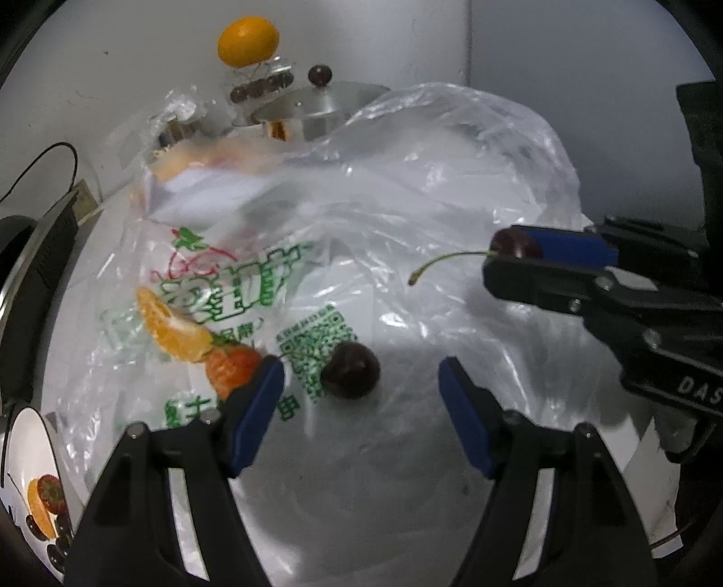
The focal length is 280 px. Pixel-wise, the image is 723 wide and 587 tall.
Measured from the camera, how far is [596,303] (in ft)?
0.217

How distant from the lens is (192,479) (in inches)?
1.85

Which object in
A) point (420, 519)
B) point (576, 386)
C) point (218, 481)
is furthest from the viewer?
point (576, 386)

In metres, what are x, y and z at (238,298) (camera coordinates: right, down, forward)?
(-0.085, 0.005, 0.180)

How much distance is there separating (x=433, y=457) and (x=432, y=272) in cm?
10.8

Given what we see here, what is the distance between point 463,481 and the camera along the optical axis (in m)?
0.102

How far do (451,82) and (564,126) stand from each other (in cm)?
45.3

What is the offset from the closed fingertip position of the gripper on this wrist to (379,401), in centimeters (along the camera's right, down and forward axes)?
(1.0, 2.1, 0.2)

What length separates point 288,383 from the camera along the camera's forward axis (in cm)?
14.2

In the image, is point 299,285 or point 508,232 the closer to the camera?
point 508,232

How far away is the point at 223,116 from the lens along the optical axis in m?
0.396

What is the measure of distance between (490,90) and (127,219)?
540 millimetres

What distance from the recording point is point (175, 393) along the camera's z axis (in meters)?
0.136

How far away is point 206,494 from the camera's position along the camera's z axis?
0.143 feet

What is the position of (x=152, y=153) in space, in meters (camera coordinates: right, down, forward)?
(-0.357, -0.238, 0.332)

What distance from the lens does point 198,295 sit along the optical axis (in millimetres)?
181

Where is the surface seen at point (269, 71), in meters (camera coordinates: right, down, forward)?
(-0.137, -0.336, 0.305)

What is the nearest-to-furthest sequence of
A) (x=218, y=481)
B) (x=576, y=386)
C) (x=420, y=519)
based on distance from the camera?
1. (x=218, y=481)
2. (x=420, y=519)
3. (x=576, y=386)

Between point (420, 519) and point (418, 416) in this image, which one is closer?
point (420, 519)

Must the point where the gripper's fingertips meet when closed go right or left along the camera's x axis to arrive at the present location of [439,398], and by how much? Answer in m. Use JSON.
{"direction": "right", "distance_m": 0.041}

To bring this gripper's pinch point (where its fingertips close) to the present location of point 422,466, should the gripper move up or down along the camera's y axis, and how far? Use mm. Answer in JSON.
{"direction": "down", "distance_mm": 48}

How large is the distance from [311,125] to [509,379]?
280 millimetres

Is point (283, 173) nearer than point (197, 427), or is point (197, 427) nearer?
point (197, 427)

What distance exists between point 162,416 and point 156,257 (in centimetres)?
10.0

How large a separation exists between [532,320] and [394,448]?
113mm

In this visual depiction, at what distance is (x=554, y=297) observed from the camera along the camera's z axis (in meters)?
0.078

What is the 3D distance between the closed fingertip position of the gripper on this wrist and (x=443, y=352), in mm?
48
